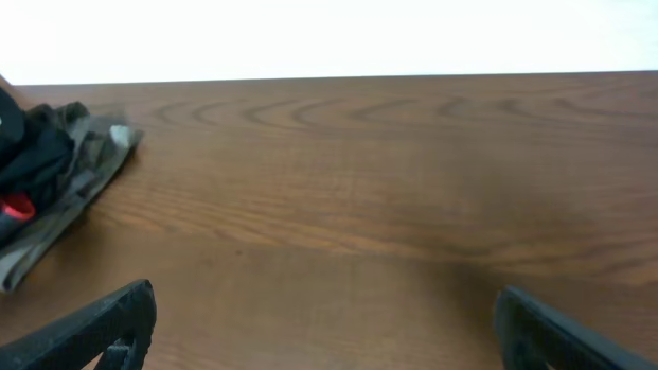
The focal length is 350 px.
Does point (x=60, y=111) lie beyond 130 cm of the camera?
Nope
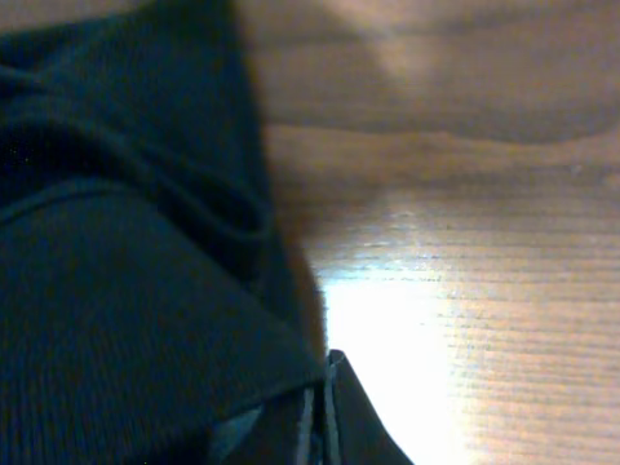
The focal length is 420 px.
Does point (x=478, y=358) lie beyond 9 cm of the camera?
Yep
